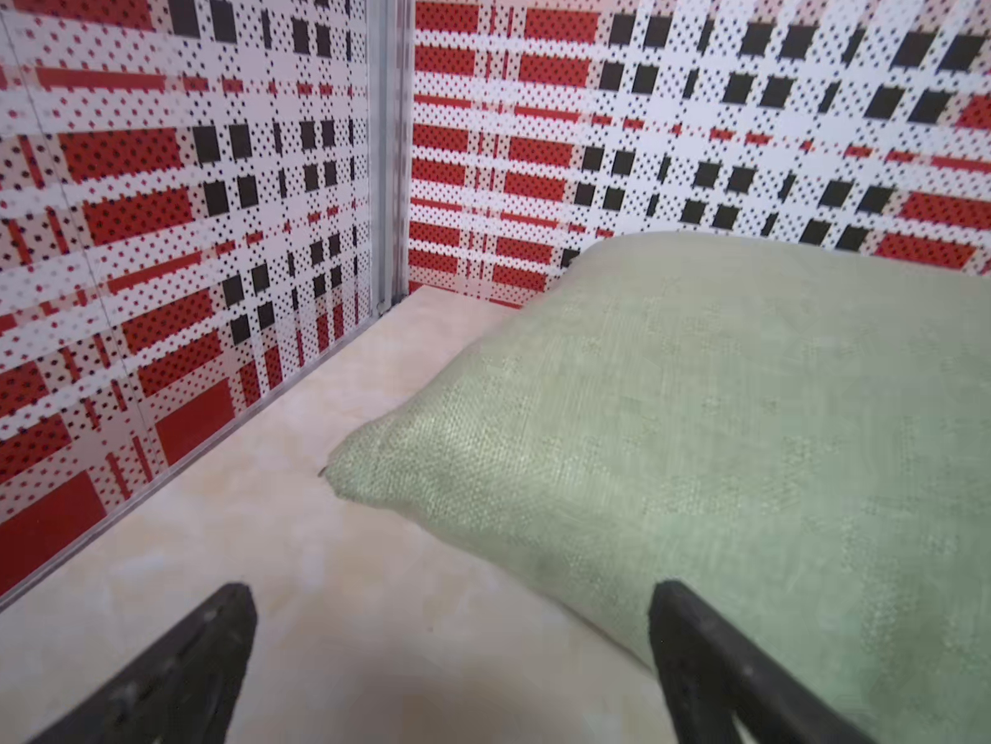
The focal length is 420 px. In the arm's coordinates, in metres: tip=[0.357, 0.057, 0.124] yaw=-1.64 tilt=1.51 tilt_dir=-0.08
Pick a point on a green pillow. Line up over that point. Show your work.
Green pillow: at (751, 418)
Going straight down, the gripper lands: below the picture
Offset right in the picture ≈ 0.109 m
Offset up in the picture ≈ 0.065 m
Picture right, in the arm's axes = (cos(yaw), sin(yaw)) = (cos(-1.64), sin(-1.64)) = (-0.069, -0.998)
Picture up, in the arm's axes = (-sin(yaw), cos(yaw)) = (0.998, -0.069)
Move = offset right × picture right + offset up × picture up = 0.109 × (-0.069, -0.998) + 0.065 × (0.998, -0.069) = (0.057, -0.113) m
Goal = tip + move = (0.357, 0.057) + (0.057, -0.113) = (0.414, -0.056) m
Length of the move = √(0.057² + (-0.113)²) = 0.127 m
Lined up to begin with (within 0.02 m)? 0.127 ≥ 0.02, so no
